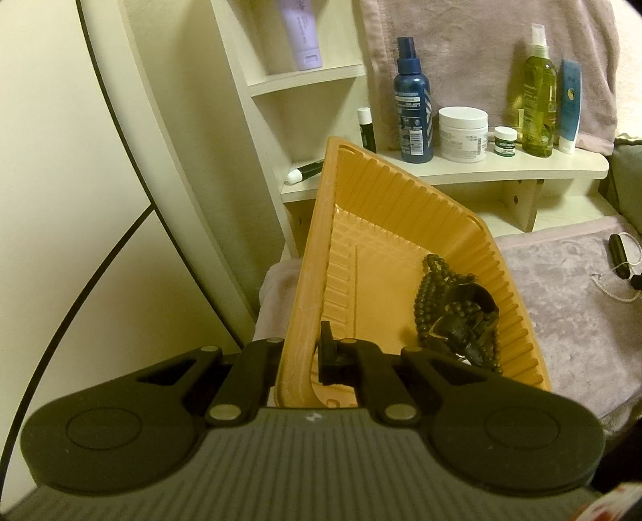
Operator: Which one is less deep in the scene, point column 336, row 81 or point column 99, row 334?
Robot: In this photo, of point column 336, row 81 and point column 99, row 334, the one closer to the camera is point column 99, row 334.
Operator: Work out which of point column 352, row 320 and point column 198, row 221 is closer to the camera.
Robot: Of point column 352, row 320 and point column 198, row 221, nearest the camera position is point column 352, row 320.
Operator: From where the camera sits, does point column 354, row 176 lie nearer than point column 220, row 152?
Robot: Yep.
